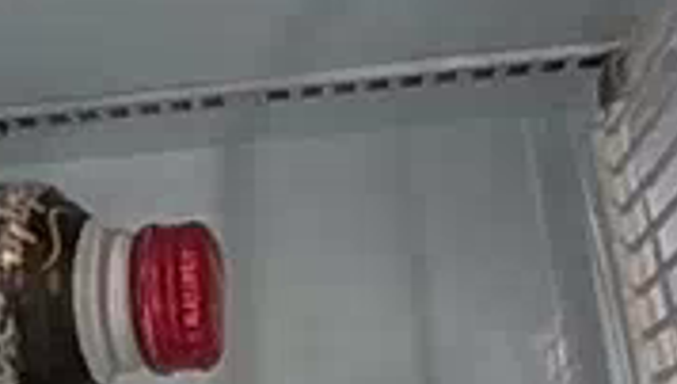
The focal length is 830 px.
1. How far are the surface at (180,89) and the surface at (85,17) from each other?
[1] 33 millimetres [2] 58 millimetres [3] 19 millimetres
2
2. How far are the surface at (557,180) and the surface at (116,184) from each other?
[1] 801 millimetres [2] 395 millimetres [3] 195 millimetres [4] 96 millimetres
3
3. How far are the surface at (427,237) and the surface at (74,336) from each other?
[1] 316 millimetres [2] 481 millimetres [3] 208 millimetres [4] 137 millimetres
3
